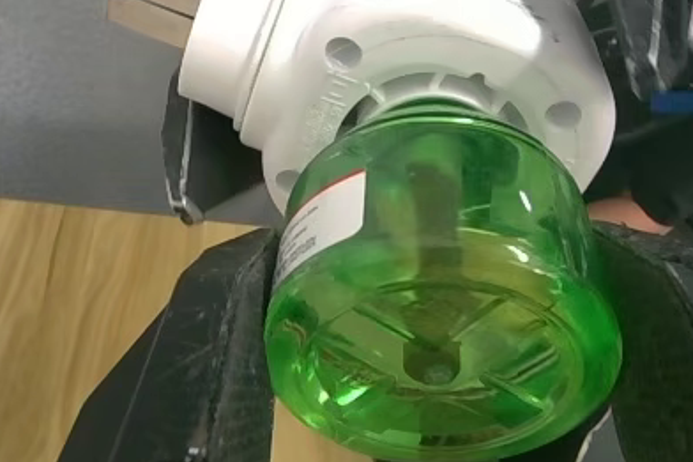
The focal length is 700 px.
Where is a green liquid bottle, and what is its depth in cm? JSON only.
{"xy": [441, 323], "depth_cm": 8.1}
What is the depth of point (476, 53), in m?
0.10
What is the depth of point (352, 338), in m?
0.08
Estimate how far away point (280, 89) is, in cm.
10.9
